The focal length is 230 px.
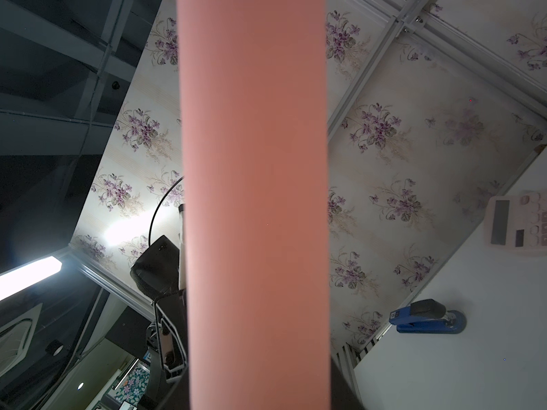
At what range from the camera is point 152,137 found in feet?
2.178

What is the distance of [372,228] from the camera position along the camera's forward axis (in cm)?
66.4

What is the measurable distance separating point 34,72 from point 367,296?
10.059 ft

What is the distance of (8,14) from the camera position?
4.333 feet

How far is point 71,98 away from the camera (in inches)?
80.08

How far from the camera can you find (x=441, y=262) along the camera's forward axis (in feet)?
2.130

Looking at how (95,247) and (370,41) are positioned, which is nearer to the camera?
(370,41)

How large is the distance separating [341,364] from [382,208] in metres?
0.632

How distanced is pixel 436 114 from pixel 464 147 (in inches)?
4.02

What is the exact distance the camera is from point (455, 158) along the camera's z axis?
61.0 cm

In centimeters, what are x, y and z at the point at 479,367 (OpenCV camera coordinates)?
(32.9, 24.5, 39.8)

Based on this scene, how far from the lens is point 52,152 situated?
1.994 m

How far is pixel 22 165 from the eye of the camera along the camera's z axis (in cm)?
225.4

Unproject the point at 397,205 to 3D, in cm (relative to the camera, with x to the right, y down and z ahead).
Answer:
(32.9, 0.0, 64.6)

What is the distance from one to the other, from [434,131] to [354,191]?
0.750ft

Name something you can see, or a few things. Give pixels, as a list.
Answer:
- calculator (537, 224)

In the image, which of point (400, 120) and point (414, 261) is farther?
point (414, 261)

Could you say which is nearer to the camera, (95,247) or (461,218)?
(461,218)
